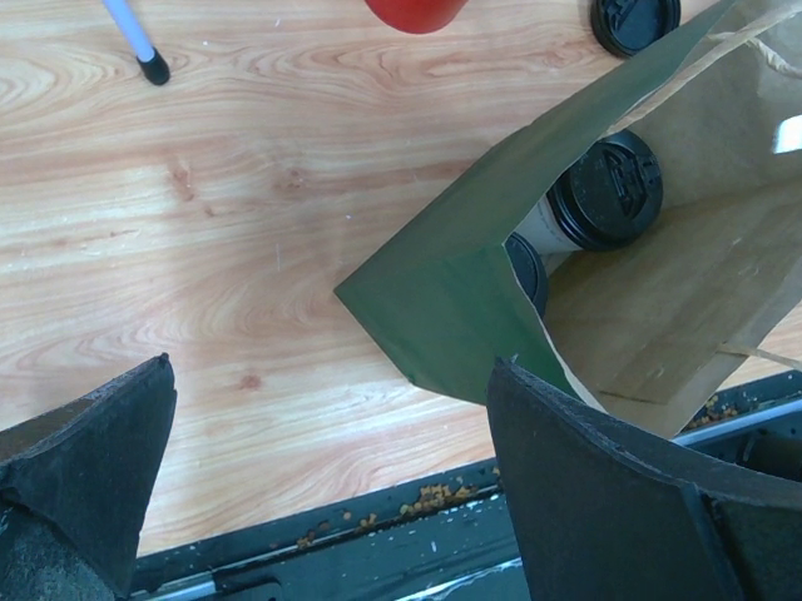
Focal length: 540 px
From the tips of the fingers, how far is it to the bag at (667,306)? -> 9.0in
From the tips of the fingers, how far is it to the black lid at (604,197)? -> 11.6in
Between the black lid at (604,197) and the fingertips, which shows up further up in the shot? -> the black lid at (604,197)
